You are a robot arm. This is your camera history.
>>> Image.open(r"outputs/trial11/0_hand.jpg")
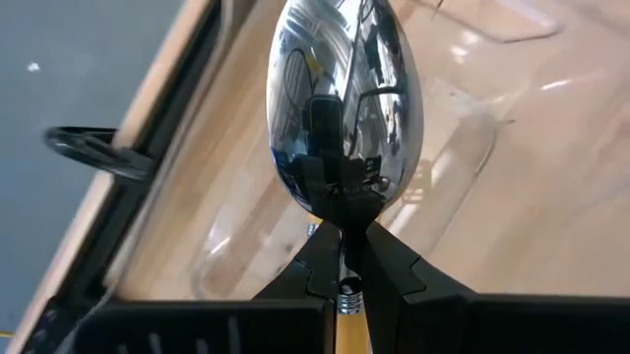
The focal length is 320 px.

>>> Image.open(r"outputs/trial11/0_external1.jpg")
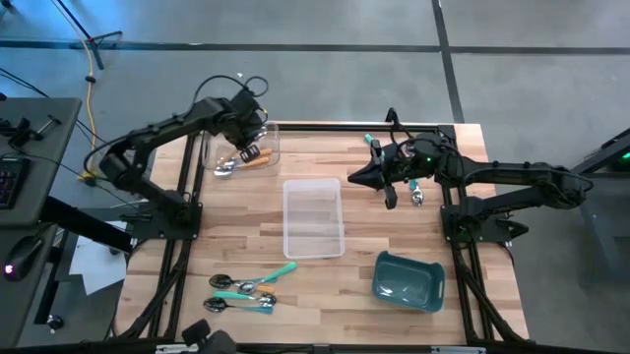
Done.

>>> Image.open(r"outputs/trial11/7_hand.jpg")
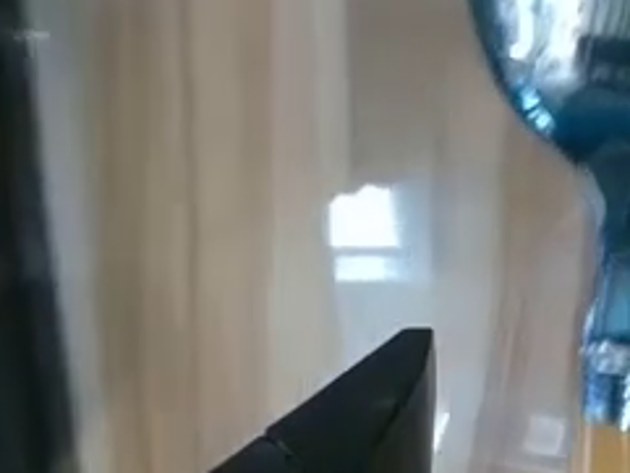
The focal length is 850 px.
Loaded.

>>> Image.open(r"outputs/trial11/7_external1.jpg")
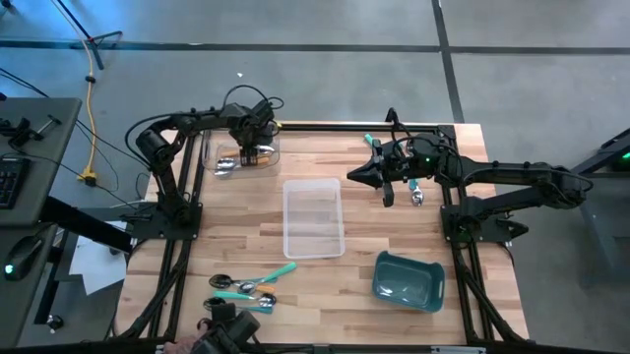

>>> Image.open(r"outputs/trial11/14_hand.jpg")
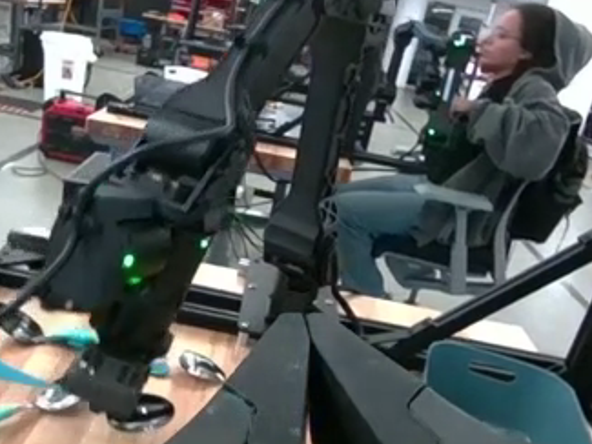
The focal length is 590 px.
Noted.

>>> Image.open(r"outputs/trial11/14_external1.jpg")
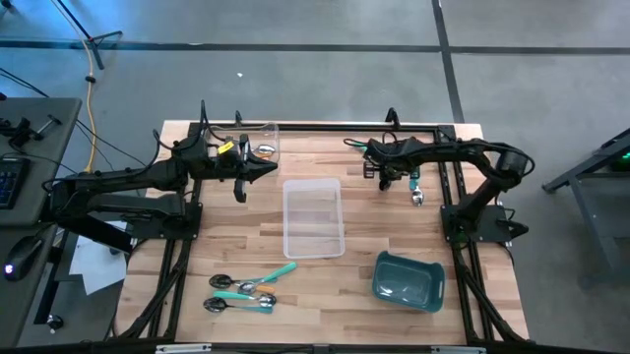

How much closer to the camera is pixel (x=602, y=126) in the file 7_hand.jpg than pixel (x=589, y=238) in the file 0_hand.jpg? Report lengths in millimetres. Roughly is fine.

127 millimeters.

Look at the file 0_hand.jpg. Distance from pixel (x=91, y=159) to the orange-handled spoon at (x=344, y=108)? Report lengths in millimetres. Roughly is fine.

216 millimeters.

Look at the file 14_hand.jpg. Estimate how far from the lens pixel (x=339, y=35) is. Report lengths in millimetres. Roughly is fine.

579 millimeters.

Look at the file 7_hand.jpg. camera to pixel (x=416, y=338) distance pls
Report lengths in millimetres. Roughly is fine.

102 millimeters.

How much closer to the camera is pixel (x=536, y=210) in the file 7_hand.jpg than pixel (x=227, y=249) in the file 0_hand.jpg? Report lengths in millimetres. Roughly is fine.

131 millimeters.

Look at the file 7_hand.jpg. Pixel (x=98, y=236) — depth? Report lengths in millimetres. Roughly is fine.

146 millimeters.

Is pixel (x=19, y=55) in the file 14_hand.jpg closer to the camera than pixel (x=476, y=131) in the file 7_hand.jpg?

No.

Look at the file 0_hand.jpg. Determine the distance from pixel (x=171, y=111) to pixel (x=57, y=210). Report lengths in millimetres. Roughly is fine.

155 millimeters.

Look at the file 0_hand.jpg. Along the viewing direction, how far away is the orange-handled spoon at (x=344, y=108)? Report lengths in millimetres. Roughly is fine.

75 millimeters.

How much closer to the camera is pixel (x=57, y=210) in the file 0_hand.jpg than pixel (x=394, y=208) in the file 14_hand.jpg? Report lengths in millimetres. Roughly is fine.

1473 millimeters.

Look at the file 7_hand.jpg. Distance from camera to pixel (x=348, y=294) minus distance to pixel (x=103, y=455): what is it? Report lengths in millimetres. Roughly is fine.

-38 millimeters.

